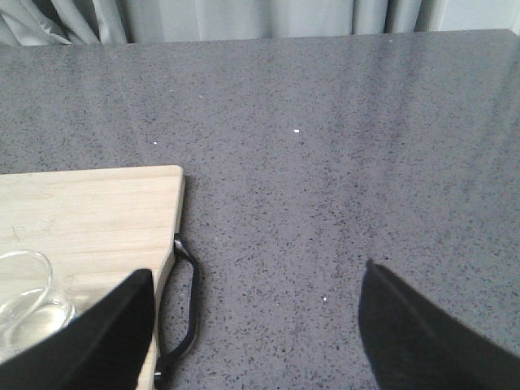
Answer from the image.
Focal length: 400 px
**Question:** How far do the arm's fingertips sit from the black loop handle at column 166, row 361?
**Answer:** 0.156m from the fingertips.

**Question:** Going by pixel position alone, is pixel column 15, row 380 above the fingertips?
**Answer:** No.

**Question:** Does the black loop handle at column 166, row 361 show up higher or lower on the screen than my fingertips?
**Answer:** In the image, the black loop handle at column 166, row 361 appears lower than the fingertips.

